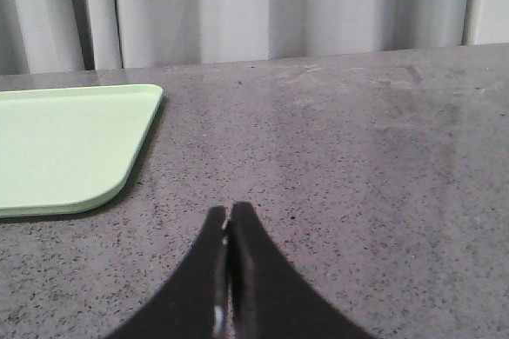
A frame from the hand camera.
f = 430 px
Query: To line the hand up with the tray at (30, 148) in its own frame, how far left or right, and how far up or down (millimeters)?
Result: 192 to the left and 97 down
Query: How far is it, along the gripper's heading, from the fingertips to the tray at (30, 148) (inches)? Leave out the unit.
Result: 10.8
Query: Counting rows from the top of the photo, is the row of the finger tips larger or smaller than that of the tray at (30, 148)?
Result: larger
